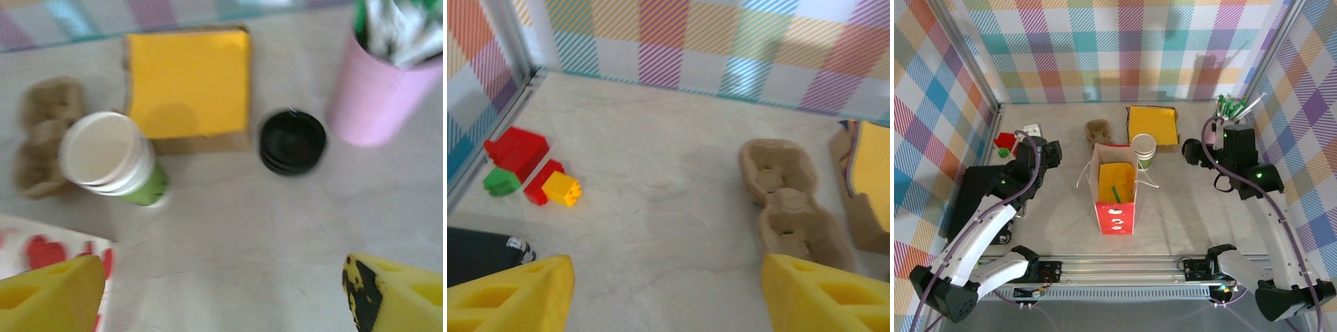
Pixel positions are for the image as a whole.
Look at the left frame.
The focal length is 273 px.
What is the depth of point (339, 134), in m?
0.392
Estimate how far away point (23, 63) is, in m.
0.602
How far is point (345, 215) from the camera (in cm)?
35.3
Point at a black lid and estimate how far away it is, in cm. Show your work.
Position in the image: (292, 142)
Edge pixels: (259, 142), (326, 142)
Size in pixels = 326 - 259 = 67 px
True size ~ 8.6 cm
Depth = focal length * true size / size in pixels = 273 * 8.6 / 67 = 35.0 cm
